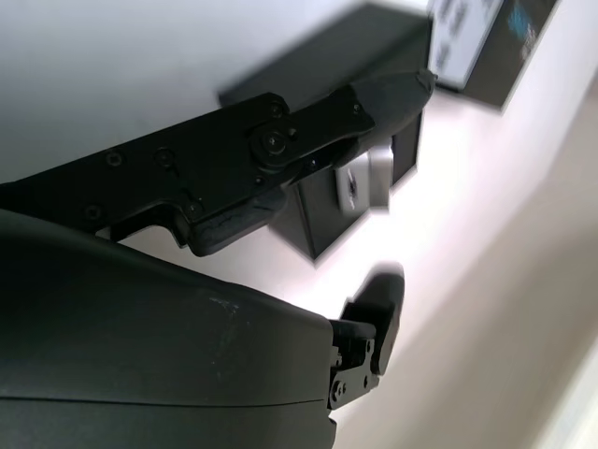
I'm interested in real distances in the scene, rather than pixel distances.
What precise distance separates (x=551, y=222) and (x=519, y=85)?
0.740m

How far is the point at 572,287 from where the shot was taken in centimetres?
101.4

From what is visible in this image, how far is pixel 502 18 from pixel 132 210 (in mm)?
251

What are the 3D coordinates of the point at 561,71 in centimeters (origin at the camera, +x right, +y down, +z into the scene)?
(40.9, -24.7, 58.5)

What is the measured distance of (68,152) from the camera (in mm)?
127

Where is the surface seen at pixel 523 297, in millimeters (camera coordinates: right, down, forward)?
(602, 202, 1013)

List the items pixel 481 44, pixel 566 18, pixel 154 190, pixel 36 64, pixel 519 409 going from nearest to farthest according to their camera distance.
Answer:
pixel 154 190 → pixel 36 64 → pixel 481 44 → pixel 566 18 → pixel 519 409

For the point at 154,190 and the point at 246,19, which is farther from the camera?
the point at 246,19

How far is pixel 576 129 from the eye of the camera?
107.9cm

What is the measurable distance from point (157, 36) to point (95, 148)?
0.150ft

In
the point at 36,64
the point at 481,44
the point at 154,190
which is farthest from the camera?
the point at 481,44

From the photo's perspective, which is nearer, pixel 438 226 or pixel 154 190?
pixel 154 190

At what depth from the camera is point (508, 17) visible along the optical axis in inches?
9.09

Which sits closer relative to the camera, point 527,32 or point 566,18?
point 527,32

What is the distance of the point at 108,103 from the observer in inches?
5.05

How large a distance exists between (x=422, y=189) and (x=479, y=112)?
11.4 cm

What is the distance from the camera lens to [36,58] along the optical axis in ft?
0.352

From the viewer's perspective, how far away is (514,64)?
27.7 centimetres

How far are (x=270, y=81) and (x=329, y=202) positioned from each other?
0.191 feet

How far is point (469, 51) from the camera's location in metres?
0.228

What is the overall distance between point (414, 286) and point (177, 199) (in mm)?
507

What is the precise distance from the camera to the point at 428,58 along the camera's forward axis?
7.10 inches

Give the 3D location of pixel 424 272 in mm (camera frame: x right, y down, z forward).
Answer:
(174, 70, 544)
